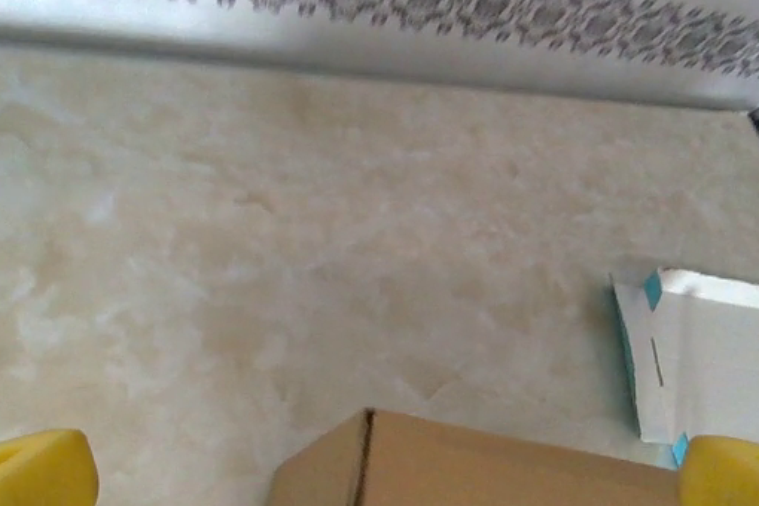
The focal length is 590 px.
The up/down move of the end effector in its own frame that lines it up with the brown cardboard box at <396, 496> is 90 mm down.
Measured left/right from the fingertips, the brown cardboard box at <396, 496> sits 4 mm right.
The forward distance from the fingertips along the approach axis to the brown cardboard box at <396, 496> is 71 mm.
